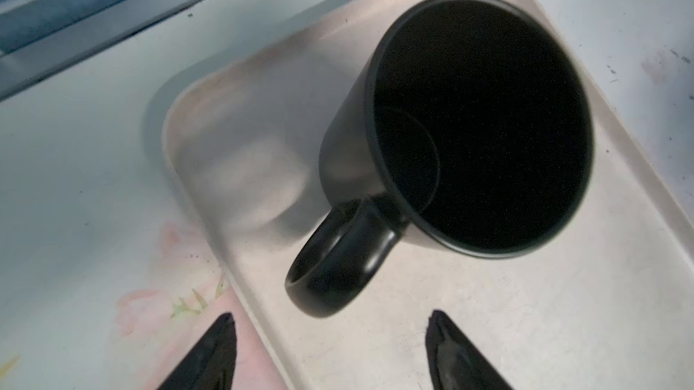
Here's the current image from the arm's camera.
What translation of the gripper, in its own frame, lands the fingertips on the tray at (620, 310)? right: 19.4 cm; down: 8.7 cm; forward: 6.9 cm
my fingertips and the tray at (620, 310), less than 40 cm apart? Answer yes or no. yes
